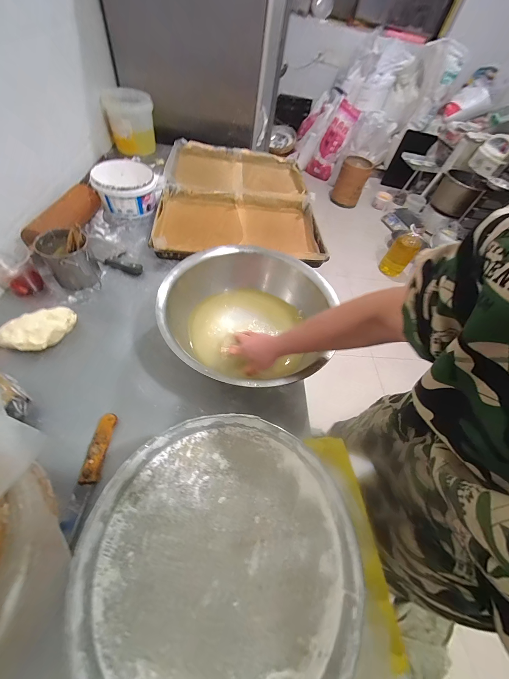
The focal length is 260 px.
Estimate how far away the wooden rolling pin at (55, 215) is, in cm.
81.6
